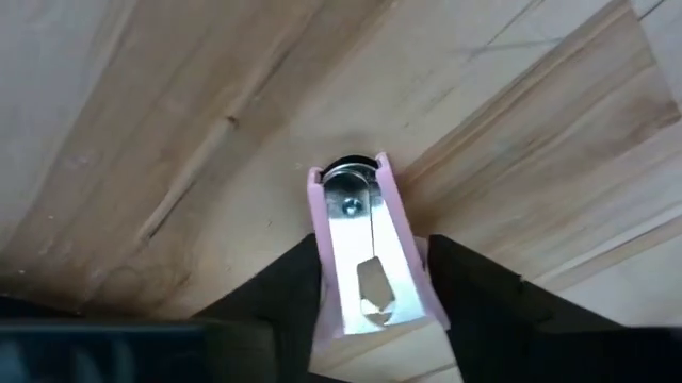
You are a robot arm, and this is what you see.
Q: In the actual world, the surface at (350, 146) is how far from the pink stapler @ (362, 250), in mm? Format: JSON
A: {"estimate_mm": 29}
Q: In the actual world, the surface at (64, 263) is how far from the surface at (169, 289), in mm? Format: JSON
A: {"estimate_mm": 33}
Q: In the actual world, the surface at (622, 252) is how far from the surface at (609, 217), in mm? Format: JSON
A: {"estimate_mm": 31}
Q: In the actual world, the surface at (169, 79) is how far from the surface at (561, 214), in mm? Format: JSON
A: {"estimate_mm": 125}
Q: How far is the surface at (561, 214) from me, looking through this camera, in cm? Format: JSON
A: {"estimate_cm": 11.8}
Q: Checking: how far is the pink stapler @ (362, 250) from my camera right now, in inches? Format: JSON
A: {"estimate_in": 3.7}
